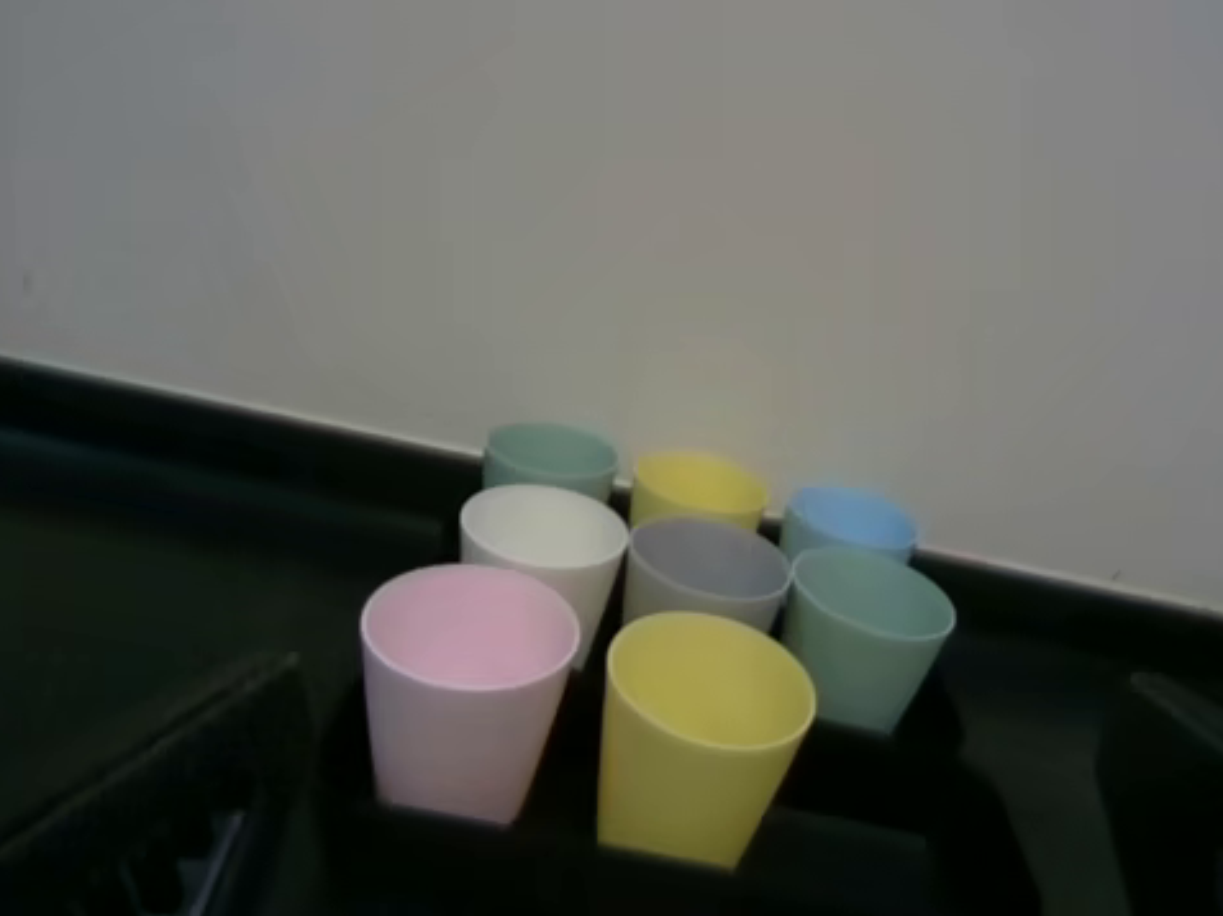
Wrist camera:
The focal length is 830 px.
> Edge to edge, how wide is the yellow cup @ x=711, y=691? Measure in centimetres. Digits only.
6.5
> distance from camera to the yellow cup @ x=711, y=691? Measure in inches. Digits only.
13.7
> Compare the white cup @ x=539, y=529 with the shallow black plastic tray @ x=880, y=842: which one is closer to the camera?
shallow black plastic tray
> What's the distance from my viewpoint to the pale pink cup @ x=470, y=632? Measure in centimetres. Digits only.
34.5
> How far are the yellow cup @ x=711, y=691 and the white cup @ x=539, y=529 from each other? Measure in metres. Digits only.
0.124
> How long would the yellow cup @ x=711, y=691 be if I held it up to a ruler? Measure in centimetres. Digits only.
9.2
